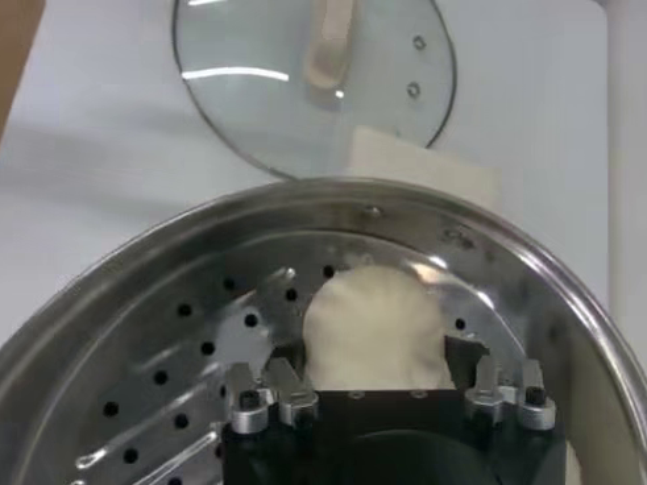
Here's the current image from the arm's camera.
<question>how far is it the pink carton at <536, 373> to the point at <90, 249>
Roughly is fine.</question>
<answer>This image doesn't seem to have a pink carton in it.</answer>
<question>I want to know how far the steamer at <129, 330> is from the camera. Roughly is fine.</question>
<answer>Roughly 21 centimetres.</answer>
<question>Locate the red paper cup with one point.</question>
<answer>The camera can't see the red paper cup from here.</answer>
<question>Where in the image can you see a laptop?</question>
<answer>I don't see a laptop.</answer>
